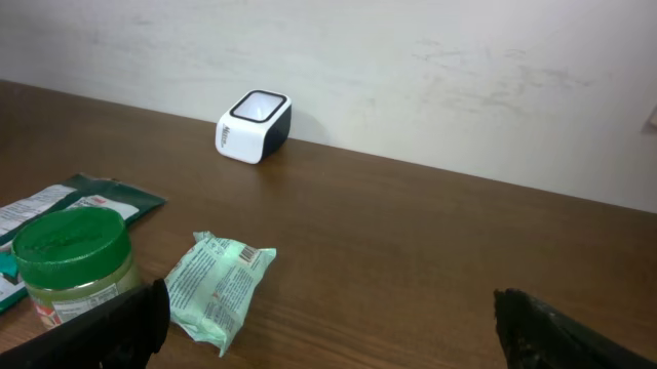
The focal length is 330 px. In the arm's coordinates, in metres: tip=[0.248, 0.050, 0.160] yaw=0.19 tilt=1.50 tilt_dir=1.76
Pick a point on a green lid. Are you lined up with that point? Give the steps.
Green lid: at (72, 246)
Spot straight below the gripper: below the picture
Offset right in the picture ≈ -0.152 m
Offset up in the picture ≈ 0.094 m
Picture right, in the arm's axes = (cos(yaw), sin(yaw)) = (cos(0.19), sin(0.19)) = (0.982, 0.189)
Picture up, in the arm's axes = (-sin(yaw), cos(yaw)) = (-0.189, 0.982)
Move = offset right · picture right + offset up · picture up = -0.152 · (0.982, 0.189) + 0.094 · (-0.189, 0.982) = (-0.167, 0.064) m
Target = tip + move = (0.248, 0.050) + (-0.167, 0.064) = (0.081, 0.114) m
Length of the move = √((-0.167)² + 0.064²) = 0.179 m
Lined up (within 0.02 m)? 0.179 ≥ 0.02, so no
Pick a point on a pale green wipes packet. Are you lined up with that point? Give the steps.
Pale green wipes packet: at (213, 280)
Spot straight below the gripper: below the picture
Offset right in the picture ≈ -0.080 m
Offset up in the picture ≈ 0.131 m
Picture right, in the arm's axes = (cos(yaw), sin(yaw)) = (cos(0.19), sin(0.19)) = (0.982, 0.189)
Picture up, in the arm's axes = (-sin(yaw), cos(yaw)) = (-0.189, 0.982)
Move = offset right · picture right + offset up · picture up = -0.080 · (0.982, 0.189) + 0.131 · (-0.189, 0.982) = (-0.103, 0.114) m
Target = tip + move = (0.248, 0.050) + (-0.103, 0.114) = (0.145, 0.164) m
Length of the move = √((-0.103)² + 0.114²) = 0.154 m
Lined up (within 0.02 m)? 0.154 ≥ 0.02, so no
